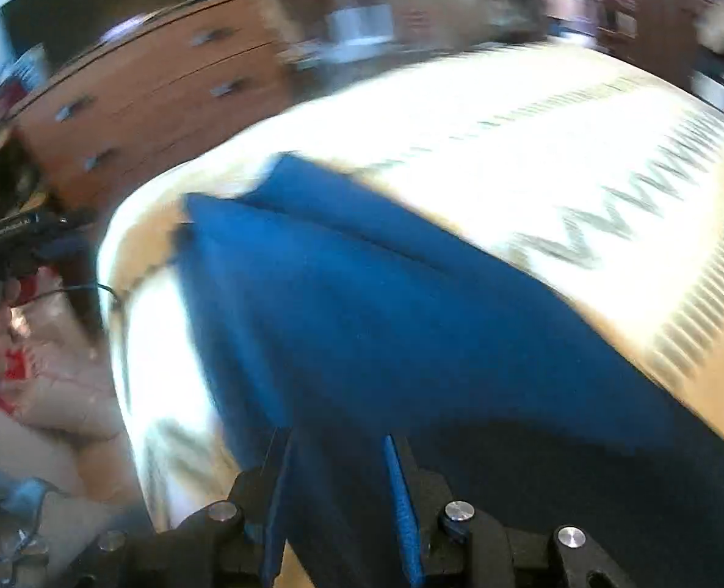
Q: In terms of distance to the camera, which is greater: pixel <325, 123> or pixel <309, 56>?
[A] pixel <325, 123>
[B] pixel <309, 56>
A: B
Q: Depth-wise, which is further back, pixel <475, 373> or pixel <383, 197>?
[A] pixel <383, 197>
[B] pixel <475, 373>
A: A
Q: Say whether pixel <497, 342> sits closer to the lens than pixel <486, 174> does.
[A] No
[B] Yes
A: B
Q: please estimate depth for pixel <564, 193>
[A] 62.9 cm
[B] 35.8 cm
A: B
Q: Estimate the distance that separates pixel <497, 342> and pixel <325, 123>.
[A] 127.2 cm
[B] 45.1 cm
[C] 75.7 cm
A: B
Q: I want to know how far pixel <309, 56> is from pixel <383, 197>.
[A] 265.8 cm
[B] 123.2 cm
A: B
